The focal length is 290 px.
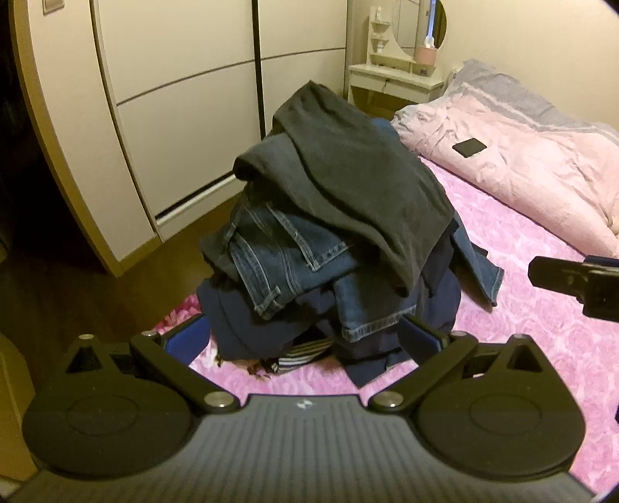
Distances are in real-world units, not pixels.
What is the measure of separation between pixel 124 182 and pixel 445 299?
124.5 centimetres

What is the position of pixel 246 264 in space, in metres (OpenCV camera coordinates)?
(-0.088, 0.020, 0.427)

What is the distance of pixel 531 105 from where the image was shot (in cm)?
91.9

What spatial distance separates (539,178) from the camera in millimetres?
704

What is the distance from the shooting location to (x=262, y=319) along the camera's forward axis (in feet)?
1.334

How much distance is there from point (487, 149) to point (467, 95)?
19.53 inches

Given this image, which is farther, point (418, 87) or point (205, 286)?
point (418, 87)

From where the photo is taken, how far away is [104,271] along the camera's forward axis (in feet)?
3.975

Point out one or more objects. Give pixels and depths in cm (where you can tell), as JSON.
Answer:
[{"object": "white wardrobe", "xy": [174, 116], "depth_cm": 110.1}, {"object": "pink duvet", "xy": [522, 170], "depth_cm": 72.9}, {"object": "black phone", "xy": [469, 148], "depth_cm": 82.7}, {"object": "dark grey garment", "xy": [348, 174], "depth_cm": 38.0}, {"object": "white vanity", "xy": [395, 81], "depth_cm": 131.3}, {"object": "pink bedspread", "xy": [542, 348]}]

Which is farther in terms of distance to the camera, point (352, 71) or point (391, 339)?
point (352, 71)

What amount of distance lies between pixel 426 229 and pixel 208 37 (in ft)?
4.159

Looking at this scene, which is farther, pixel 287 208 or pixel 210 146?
pixel 210 146

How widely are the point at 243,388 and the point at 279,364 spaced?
0.073m

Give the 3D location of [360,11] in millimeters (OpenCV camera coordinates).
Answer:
(348, -1509, 1325)

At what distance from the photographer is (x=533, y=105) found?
2.997 feet

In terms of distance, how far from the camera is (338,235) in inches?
14.09

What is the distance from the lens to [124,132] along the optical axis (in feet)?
3.112

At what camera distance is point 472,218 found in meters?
0.739
